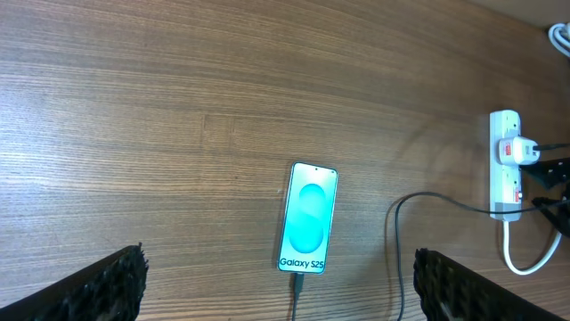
### What's the range from the camera to the spot at (297,130)?
0.407 m

### How far is the spot at (191,213) from where the picture was taken?
0.348 m

### From the spot at (28,203), how far is the spot at (49,187)?
0.023 m

### How far away from the viewer does the spot at (28,203) sit?
0.292 m

### How far away from the viewer does the spot at (130,204) sit?
0.325 m

### In this picture, how far from the camera is the spot at (49,187)?
0.300 m

